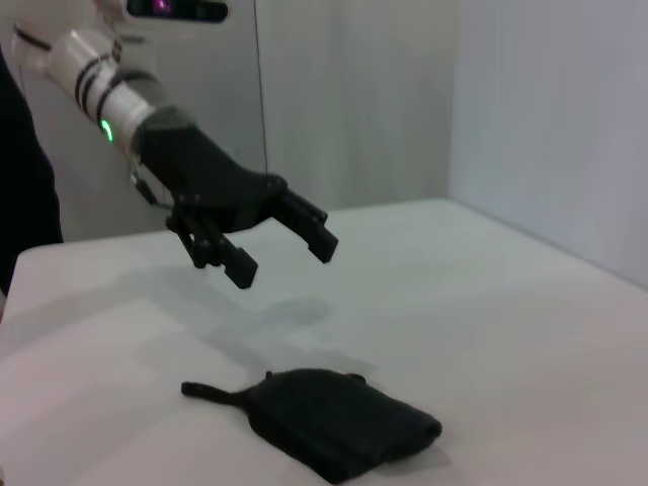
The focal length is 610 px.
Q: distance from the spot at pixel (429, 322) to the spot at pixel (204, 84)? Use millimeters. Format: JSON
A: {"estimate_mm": 1833}
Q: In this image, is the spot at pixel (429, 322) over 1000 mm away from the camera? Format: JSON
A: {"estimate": false}
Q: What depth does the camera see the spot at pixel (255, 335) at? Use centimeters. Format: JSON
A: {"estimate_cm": 52.7}
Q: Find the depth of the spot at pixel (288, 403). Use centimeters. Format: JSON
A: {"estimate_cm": 39.5}
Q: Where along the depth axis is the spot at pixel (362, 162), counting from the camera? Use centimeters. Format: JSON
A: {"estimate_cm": 151.7}
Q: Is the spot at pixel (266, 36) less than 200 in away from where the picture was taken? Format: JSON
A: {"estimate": true}
